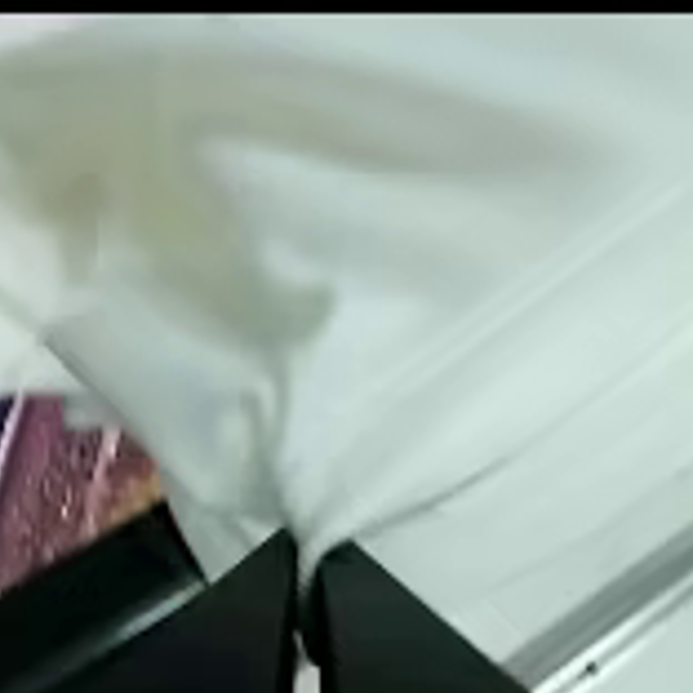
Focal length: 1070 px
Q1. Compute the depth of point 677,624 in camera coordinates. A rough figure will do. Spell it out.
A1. fifty-five centimetres

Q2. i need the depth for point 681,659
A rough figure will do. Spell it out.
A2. fifty-six centimetres

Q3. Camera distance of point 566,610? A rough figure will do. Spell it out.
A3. fifty-three centimetres

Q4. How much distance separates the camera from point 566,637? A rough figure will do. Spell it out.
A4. fifty-three centimetres

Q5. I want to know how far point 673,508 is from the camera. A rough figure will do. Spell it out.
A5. fifty-five centimetres

